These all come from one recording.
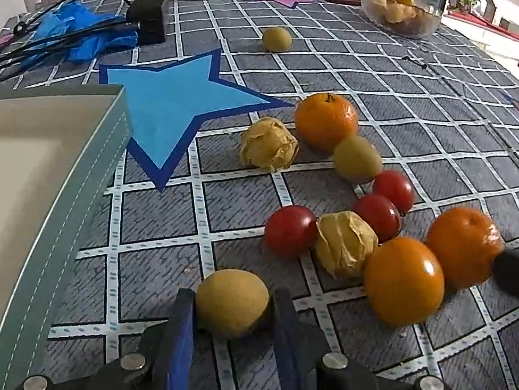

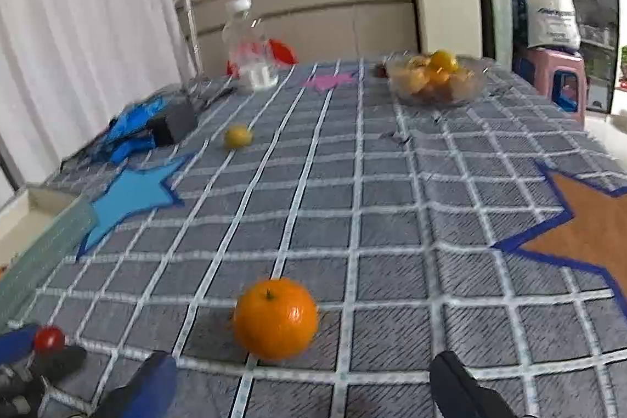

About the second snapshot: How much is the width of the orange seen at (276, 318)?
36 millimeters

